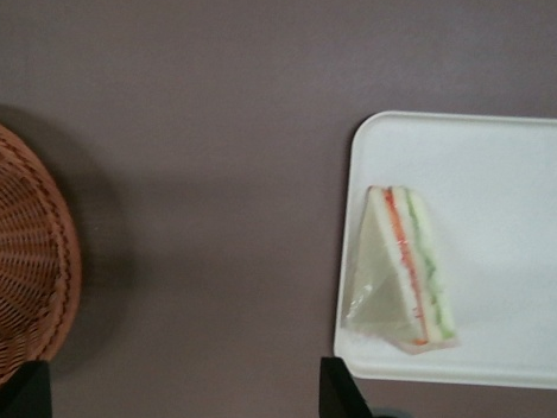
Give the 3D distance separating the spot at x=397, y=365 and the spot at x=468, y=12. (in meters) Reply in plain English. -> The spot at x=397, y=365 and the spot at x=468, y=12 are 0.346m apart.
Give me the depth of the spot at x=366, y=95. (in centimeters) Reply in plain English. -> The z-distance from the camera to the spot at x=366, y=95 is 43.5cm.
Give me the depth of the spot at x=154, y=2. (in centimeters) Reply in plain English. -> The spot at x=154, y=2 is at a depth of 41.6cm.
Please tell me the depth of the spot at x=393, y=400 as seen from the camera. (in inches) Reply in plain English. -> The spot at x=393, y=400 sits 19.2in from the camera.
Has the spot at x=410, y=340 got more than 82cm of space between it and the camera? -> No
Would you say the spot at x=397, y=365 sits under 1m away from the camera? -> Yes
